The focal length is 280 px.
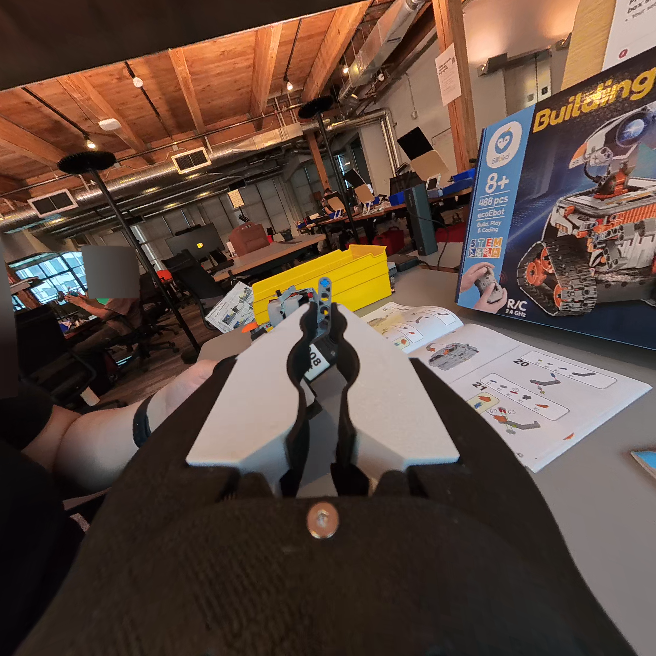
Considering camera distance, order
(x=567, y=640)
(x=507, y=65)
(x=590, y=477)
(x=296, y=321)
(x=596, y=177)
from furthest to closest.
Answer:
(x=507, y=65) > (x=596, y=177) > (x=590, y=477) > (x=296, y=321) > (x=567, y=640)

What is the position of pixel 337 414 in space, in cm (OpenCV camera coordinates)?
(1.1, 9.8, 30.9)

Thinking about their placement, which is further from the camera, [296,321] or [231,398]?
[296,321]

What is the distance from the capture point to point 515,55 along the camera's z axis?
420.3 centimetres

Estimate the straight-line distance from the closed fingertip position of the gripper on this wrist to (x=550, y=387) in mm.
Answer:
227

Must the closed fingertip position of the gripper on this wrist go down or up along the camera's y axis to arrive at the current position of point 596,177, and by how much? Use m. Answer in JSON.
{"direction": "up", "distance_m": 0.119}

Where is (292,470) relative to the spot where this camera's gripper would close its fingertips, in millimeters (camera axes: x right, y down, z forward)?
(-32, 148, 107)

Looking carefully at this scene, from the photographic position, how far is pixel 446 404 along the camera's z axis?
0.256ft

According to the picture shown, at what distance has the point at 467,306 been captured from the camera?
14.94 inches

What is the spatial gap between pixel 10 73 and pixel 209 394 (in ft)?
12.293

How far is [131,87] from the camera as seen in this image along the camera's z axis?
13.097 feet

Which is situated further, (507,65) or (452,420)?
(507,65)

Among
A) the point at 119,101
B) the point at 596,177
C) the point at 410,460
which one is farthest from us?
the point at 119,101

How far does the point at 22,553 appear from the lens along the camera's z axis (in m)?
0.211

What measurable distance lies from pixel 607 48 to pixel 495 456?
1.536 feet

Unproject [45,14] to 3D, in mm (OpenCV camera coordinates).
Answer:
(-2118, -2348, 2061)

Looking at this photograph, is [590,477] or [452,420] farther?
[590,477]

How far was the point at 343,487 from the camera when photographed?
22.6cm

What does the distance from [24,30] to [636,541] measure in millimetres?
3874

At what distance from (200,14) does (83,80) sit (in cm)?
224.9

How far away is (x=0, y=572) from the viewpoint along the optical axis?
0.636 ft

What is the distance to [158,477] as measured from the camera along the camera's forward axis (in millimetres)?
61

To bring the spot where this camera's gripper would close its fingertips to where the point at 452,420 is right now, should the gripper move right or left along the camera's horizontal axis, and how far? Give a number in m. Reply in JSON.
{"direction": "right", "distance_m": 0.035}

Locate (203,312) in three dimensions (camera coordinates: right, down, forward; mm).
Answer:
(-1053, -135, 2334)

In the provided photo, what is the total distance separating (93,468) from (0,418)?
0.106m

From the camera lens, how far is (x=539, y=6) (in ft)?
12.123

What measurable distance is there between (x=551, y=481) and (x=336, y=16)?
5939mm
